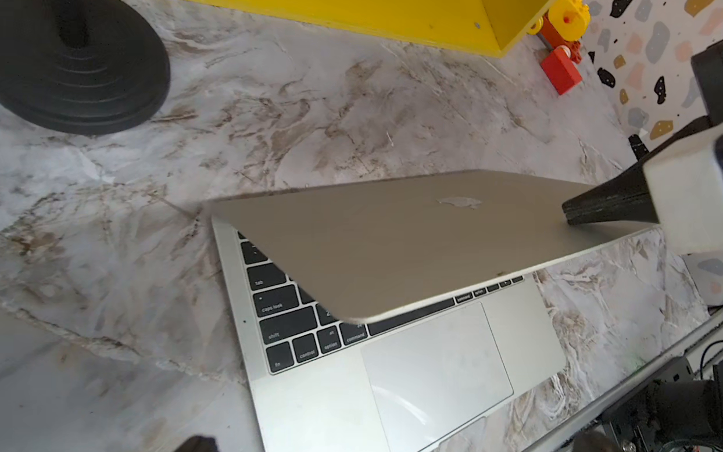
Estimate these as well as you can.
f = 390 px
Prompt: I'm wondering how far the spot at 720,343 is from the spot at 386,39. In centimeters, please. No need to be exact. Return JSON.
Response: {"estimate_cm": 63}

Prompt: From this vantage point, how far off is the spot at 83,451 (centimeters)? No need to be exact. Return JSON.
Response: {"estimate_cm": 23}

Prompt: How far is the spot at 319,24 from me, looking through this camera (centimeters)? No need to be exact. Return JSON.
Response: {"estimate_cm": 40}

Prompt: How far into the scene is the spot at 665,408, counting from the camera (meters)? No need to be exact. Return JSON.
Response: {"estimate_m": 0.41}

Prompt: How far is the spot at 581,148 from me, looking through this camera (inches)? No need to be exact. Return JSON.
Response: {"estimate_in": 21}

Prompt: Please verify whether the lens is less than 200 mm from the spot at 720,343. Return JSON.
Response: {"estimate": false}

